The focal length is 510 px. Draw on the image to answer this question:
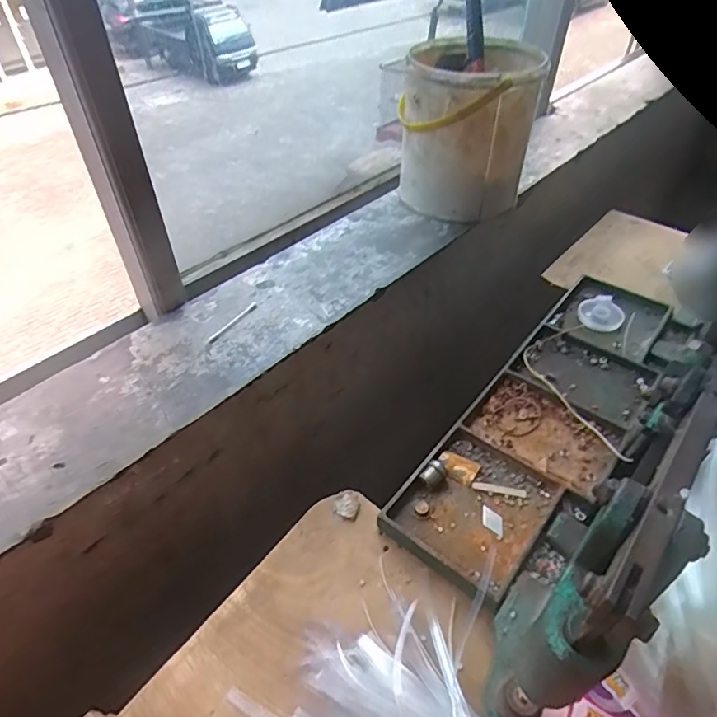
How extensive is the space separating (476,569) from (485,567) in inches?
0.52

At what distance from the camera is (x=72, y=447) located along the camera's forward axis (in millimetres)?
451

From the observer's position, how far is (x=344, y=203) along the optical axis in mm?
794

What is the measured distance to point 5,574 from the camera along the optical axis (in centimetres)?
39.8

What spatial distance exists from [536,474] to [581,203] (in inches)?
26.57

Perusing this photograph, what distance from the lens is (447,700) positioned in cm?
38.7

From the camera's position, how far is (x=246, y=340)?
1.814 feet

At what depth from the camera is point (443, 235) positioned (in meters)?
0.694

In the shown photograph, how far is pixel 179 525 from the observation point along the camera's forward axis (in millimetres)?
543

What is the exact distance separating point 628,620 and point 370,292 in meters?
0.457

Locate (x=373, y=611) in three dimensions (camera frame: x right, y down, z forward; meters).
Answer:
(0.013, 0.222, 0.445)

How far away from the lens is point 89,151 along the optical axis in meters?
0.455

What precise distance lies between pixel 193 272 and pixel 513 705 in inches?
22.63

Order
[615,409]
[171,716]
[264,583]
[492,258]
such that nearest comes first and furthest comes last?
[171,716]
[264,583]
[615,409]
[492,258]

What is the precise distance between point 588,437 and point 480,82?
41.9cm

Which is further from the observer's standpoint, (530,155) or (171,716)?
(530,155)

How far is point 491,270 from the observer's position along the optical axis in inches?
33.62

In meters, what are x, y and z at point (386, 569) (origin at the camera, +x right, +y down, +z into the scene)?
(0.026, 0.197, 0.470)

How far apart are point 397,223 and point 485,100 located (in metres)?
0.191

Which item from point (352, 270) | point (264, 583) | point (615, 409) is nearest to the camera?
point (264, 583)

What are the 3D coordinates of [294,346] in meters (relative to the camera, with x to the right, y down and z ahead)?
(-0.069, -0.013, 0.546)

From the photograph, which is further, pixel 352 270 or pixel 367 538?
pixel 352 270
